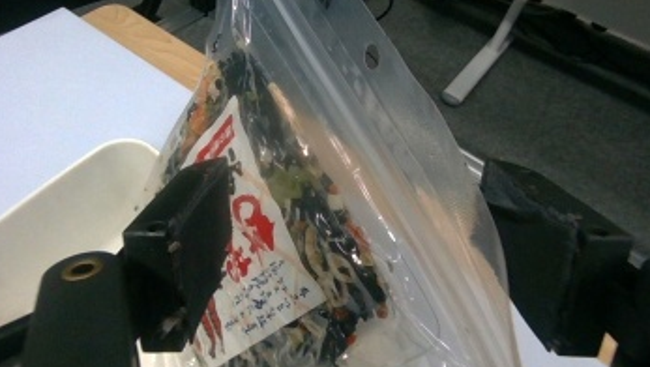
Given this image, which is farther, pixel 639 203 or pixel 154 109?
pixel 639 203

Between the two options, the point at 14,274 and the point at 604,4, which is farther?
the point at 604,4

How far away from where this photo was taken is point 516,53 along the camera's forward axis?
1538 mm

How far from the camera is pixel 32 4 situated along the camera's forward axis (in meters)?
1.14

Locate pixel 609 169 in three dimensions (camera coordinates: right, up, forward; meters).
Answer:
(0.880, 0.045, 1.279)

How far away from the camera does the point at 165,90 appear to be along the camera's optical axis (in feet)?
1.38

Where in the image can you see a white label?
(244, 261)

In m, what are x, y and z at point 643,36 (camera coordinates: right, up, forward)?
(0.945, 0.438, 1.216)

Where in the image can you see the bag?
(328, 225)

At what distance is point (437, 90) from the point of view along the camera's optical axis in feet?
4.53

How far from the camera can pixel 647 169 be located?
4.256 feet

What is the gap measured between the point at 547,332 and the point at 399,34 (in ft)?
5.20

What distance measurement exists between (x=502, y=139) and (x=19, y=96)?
49.18 inches

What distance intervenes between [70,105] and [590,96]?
1620mm

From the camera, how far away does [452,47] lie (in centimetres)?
152.3

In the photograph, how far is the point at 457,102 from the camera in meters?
1.32

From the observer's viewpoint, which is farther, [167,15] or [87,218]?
[167,15]

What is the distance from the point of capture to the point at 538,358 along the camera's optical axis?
0.32 meters

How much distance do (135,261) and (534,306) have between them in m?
0.07
